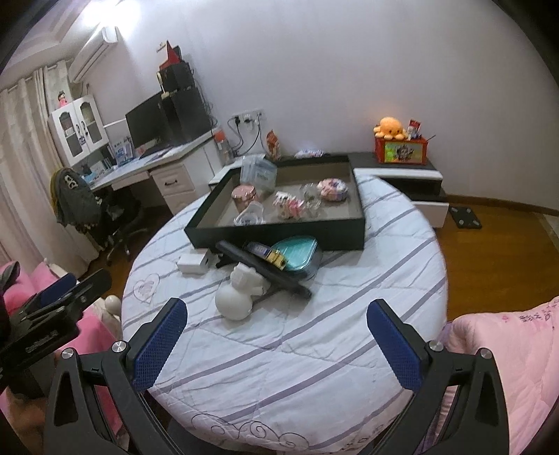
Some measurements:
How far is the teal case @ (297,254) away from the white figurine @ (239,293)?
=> It comes to 9 centimetres.
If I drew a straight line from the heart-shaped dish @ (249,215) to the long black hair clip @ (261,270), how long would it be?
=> Around 12 centimetres, point to point.
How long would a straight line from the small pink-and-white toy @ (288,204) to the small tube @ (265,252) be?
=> roughly 12 centimetres
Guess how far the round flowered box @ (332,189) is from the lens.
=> The round flowered box @ (332,189) sits about 37 centimetres away.
